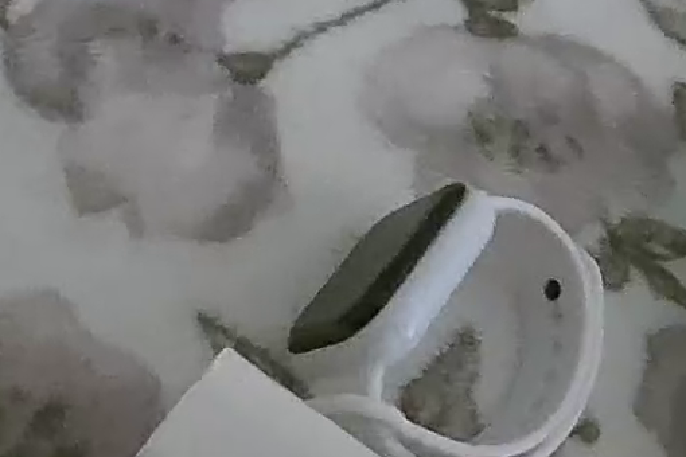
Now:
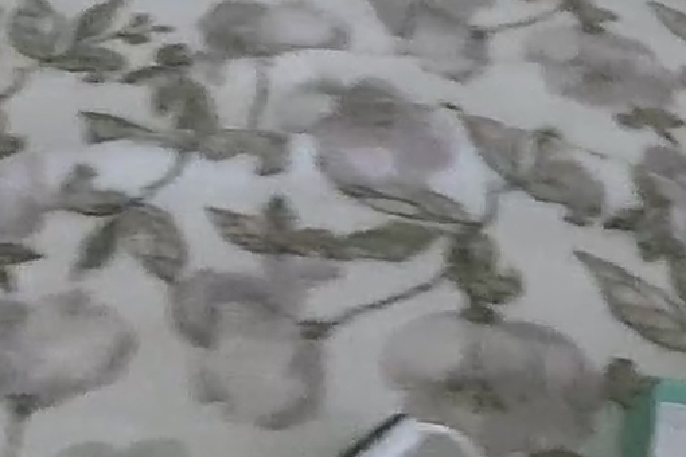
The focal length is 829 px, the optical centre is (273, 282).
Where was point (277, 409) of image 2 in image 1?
[213, 206]
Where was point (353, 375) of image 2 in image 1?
[324, 133]
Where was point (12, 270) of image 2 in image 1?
out of view
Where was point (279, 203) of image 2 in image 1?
out of view
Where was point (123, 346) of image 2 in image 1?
out of view
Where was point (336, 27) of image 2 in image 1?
out of view
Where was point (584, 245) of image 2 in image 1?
out of view
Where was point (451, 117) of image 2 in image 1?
out of view
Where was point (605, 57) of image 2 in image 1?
out of view
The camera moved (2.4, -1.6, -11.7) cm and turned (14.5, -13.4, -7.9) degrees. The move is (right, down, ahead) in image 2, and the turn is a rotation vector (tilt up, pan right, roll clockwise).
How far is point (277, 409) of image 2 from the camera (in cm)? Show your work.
Match in image 1: (213, 206)
Lens distortion: small
Corrected for the turn = (213, 206) rotated by (-14.5, 13.4, 7.9) degrees = (405, 424)
Shift in x = 405 − 277 = 128 px
Pixels from centre = 405 − 273 = 132 px
Depth = (focal length × move right − pixels from centre × move ahead) ÷ shift = (829 × 2.4 − 132 × (-11.7)) ÷ 128 = (1989.6 − (-1544.4)) ÷ 128 = 3534 ÷ 128 = 27.6 cm
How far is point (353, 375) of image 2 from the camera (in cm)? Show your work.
Match in image 1: (324, 133)
Lens distortion: small
Corrected for the turn = (324, 133) rotated by (-14.5, 13.4, 7.9) degrees = (530, 365)
Shift in x = 530 − 353 = 177 px
Pixels from centre = 530 − 273 = 257 px
Depth = (focal length × move right − pixels from centre × move ahead) ÷ shift = (829 × 2.4 − 257 × (-11.7)) ÷ 177 = (1989.6 − (-3006.9)) ÷ 177 = 4996.5 ÷ 177 = 28.2 cm
